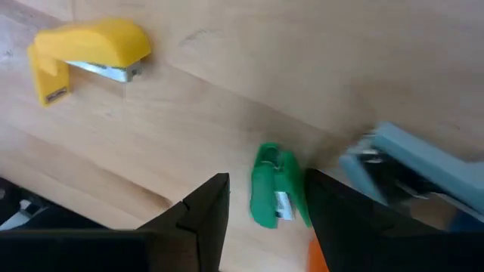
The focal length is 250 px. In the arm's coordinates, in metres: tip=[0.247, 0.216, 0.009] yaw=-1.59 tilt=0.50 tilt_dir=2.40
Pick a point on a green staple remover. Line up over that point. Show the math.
Green staple remover: at (274, 195)
Where the gripper would land: (266, 179)
Gap right in the image ~ 0.006 m
Gap up in the image ~ 0.000 m
Image right, in the arm's axes = (cos(yaw), sin(yaw)) = (cos(-1.59), sin(-1.59)) = (-0.019, -1.000)
Image up, in the arm's axes = (-sin(yaw), cos(yaw)) = (1.000, -0.019)
Move = gap right * image right + gap up * image up = 0.006 * (-0.019, -1.000) + 0.000 * (1.000, -0.019) = (0.000, -0.006) m
New position = tip + move = (0.247, 0.216) + (0.000, -0.006) = (0.247, 0.210) m
Distance to move = sqrt(0.000**2 + (-0.006)**2) = 0.006 m
Lined up to begin with (within 0.02 m)? 0.006 < 0.02, so yes
